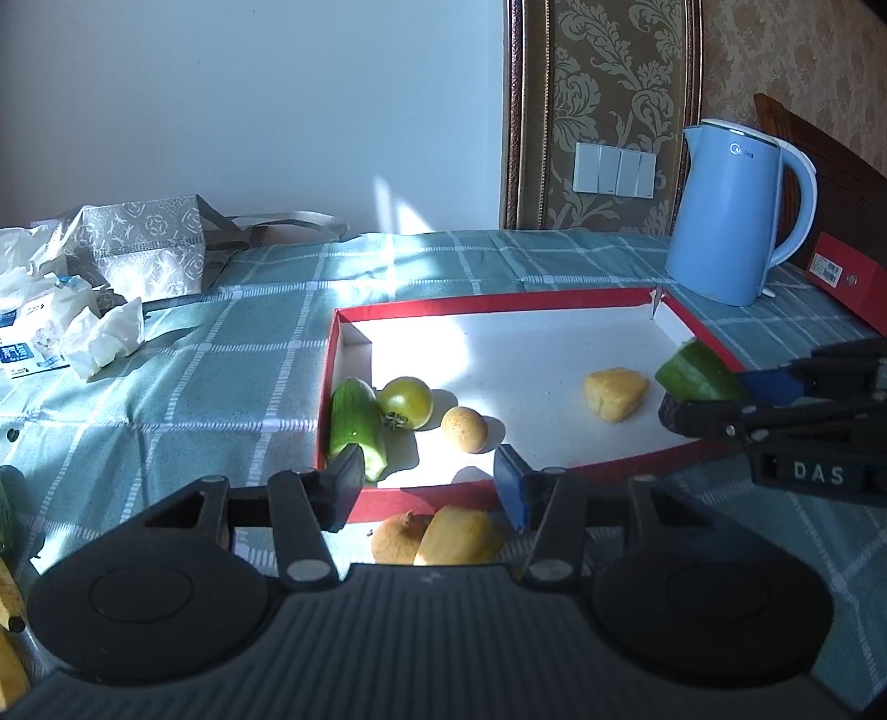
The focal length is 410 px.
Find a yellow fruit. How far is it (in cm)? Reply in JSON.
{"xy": [460, 536], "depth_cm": 16.2}
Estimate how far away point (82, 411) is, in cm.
26.7
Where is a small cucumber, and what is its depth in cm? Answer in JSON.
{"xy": [355, 421], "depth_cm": 22.7}
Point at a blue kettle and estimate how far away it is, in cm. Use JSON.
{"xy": [722, 253], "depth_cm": 41.5}
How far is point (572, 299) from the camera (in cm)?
36.2
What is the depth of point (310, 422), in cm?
27.3
